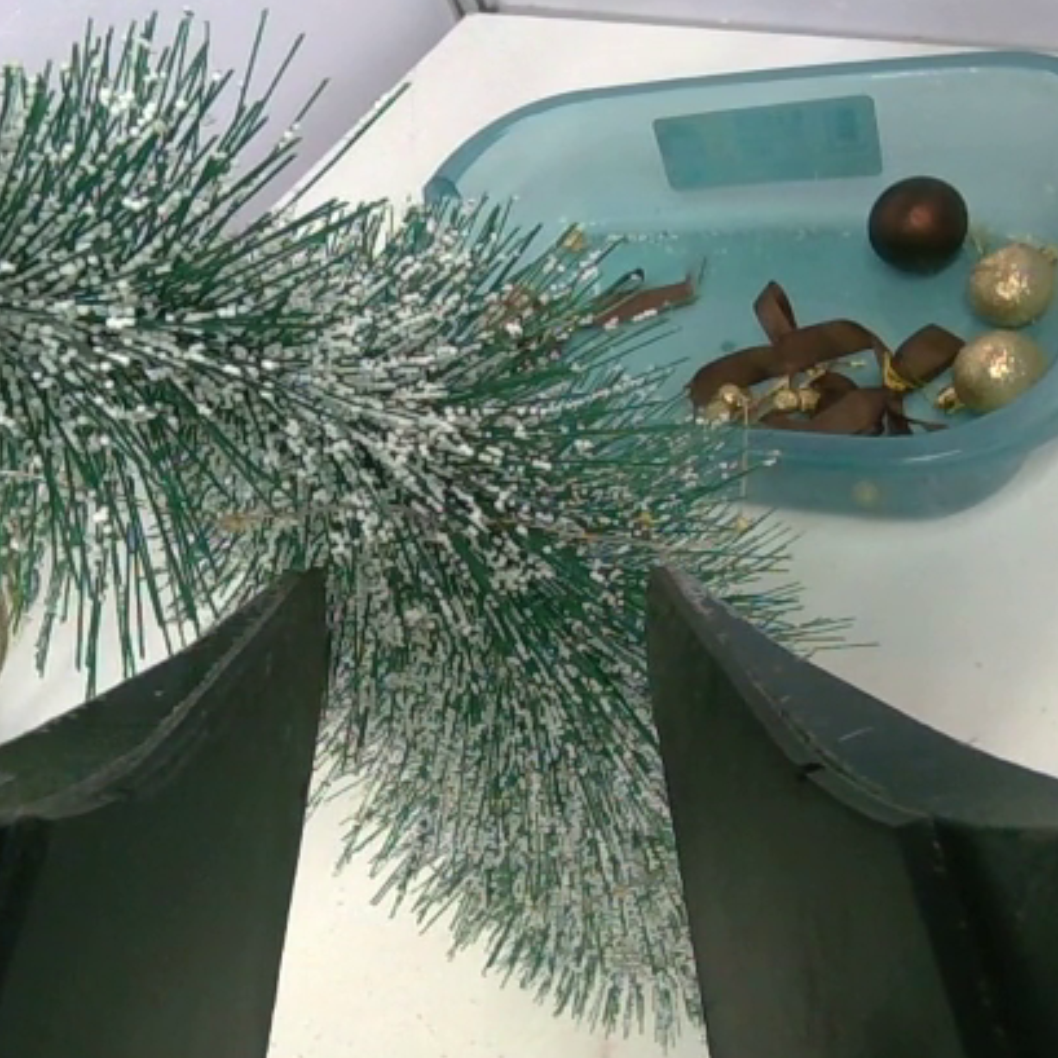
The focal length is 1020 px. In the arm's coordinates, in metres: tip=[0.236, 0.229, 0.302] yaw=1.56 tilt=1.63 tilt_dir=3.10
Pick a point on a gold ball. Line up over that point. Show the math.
Gold ball: pixel (999, 366)
Spot straight below the gripper: (812, 1051)
Gap right in the picture ≈ 0.140 m
Gap up in the picture ≈ 0.243 m
Picture right, in the arm's axes = (cos(yaw), sin(yaw)) = (cos(1.56), sin(1.56)) = (0.011, 1.000)
Picture up, in the arm's axes = (-sin(yaw), cos(yaw)) = (-1.000, 0.011)
Move = gap right × picture right + gap up × picture up = 0.140 × (0.011, 1.000) + 0.243 × (-1.000, 0.011) = (-0.241, 0.143) m
Target = tip + move = (0.236, 0.229) + (-0.241, 0.143) = (-0.005, 0.372) m
Length of the move = √((-0.241)² + 0.143²) = 0.280 m
Lined up before the move (within 0.02 m)? 0.280 ≥ 0.02, so no
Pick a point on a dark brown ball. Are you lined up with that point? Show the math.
Dark brown ball: pixel (919, 218)
Spot straight below the gripper: (812, 1051)
Gap right in the picture ≈ 0.136 m
Gap up in the picture ≈ 0.343 m
Picture right, in the arm's axes = (cos(yaw), sin(yaw)) = (cos(1.56), sin(1.56)) = (0.011, 1.000)
Picture up, in the arm's axes = (-sin(yaw), cos(yaw)) = (-1.000, 0.011)
Move = gap right × picture right + gap up × picture up = 0.136 × (0.011, 1.000) + 0.343 × (-1.000, 0.011) = (-0.342, 0.140) m
Target = tip + move = (0.236, 0.229) + (-0.342, 0.140) = (-0.106, 0.369) m
Length of the move = √((-0.342)² + 0.140²) = 0.370 m
Lined up (within 0.02 m)? 0.370 ≥ 0.02, so no
